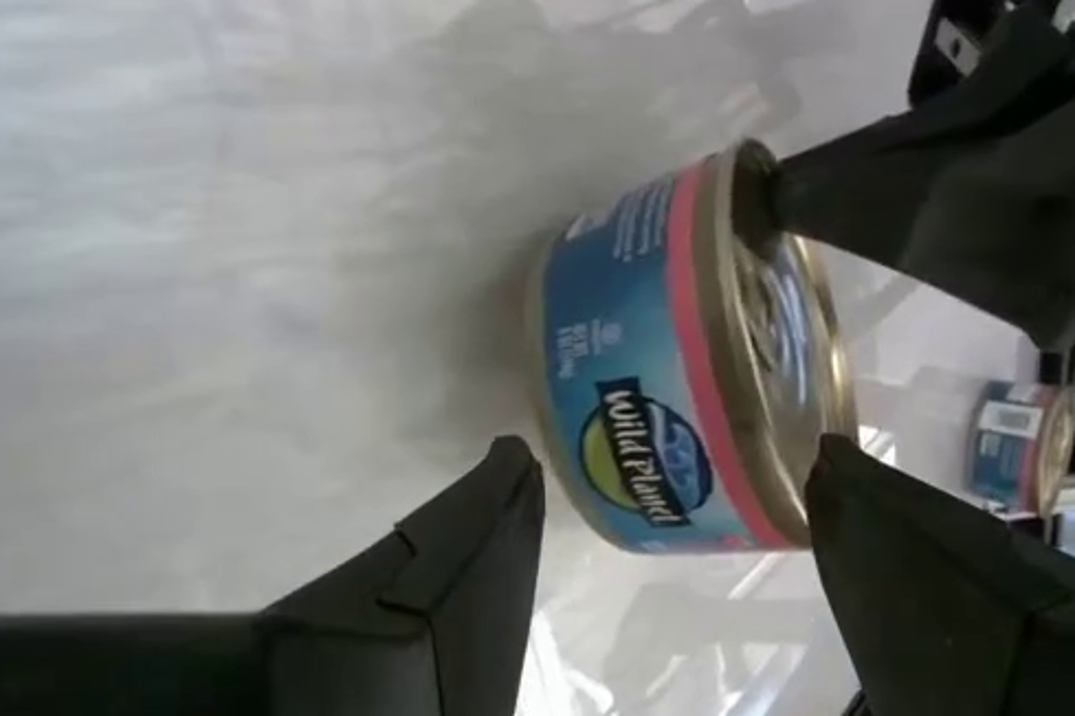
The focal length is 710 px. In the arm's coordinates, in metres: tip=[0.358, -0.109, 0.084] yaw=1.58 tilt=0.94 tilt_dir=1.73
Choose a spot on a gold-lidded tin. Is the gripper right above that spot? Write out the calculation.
Gold-lidded tin: pixel (695, 392)
Where the gripper would land: (412, 406)
Offset right in the image ≈ 0.013 m
Offset up in the image ≈ 0.010 m
Image right, in the arm's axes = (cos(yaw), sin(yaw)) = (cos(1.58), sin(1.58)) = (-0.009, 1.000)
Image up, in the arm's axes = (-sin(yaw), cos(yaw)) = (-1.000, -0.009)
Move = offset right × image right + offset up × image up = 0.013 × (-0.009, 1.000) + 0.010 × (-1.000, -0.009) = (-0.010, 0.013) m
Goal = tip + move = (0.358, -0.109) + (-0.010, 0.013) = (0.348, -0.096) m
Distance to move = √((-0.010)² + 0.013²) = 0.016 m
Lined up (within 0.02 m)? 0.016 < 0.02, so yes
